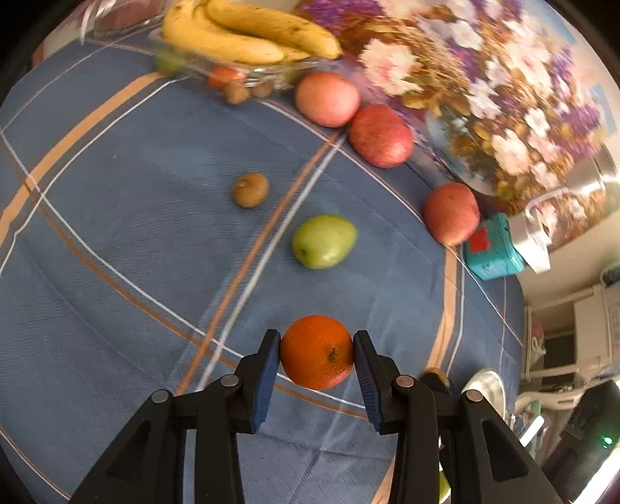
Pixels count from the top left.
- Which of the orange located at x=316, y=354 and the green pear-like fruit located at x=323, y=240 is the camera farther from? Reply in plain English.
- Of the two, the orange located at x=316, y=354 and the green pear-like fruit located at x=323, y=240, the farther is the green pear-like fruit.
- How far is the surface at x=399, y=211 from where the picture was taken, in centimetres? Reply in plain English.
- The distance between the lens and the surface at x=399, y=211 is 25.1 centimetres.
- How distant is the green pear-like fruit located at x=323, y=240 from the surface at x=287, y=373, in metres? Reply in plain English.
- The estimated distance from the green pear-like fruit located at x=323, y=240 to the surface at x=287, y=373 is 0.089 metres.
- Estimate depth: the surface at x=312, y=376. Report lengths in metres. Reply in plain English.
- The z-distance from the camera to the surface at x=312, y=376 is 0.105 metres.
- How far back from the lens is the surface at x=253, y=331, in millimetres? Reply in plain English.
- From where the picture was taken, the surface at x=253, y=331 is about 151 millimetres away.
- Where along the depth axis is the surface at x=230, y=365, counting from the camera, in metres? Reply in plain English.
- The camera sees the surface at x=230, y=365 at a depth of 0.139 metres.
